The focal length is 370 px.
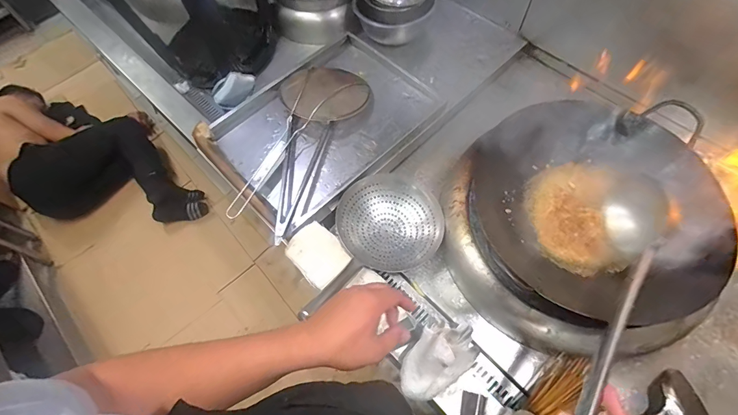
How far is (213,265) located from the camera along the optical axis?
5.472 feet

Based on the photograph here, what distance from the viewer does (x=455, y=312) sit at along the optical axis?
0.826 meters

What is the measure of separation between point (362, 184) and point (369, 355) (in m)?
0.504

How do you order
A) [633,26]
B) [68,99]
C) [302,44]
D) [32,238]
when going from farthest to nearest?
[68,99] > [32,238] > [302,44] > [633,26]

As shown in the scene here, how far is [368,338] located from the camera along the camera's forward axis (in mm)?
440

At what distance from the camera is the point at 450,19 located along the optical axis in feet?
3.468

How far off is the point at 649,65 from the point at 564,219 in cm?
33.4

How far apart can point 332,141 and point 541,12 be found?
0.668 meters

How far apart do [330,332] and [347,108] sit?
66.2 centimetres

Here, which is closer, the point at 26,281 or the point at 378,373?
the point at 378,373

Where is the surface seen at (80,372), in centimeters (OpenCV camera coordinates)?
(-29.6, 16.9, 37.1)

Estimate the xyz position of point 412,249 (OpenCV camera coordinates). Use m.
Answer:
(0.098, 0.096, 0.854)

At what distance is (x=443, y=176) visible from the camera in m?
0.970

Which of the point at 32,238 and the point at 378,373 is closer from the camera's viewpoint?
the point at 378,373

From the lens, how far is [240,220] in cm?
170.0

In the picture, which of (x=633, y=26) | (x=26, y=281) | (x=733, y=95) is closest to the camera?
(x=733, y=95)

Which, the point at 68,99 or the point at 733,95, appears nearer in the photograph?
the point at 733,95

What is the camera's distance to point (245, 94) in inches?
40.36

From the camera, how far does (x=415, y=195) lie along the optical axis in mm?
918

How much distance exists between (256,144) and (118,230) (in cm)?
116.6

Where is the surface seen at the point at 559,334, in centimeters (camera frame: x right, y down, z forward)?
(35.3, 23.6, 71.5)

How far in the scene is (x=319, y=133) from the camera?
0.948 meters

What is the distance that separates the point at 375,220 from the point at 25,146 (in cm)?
173.4
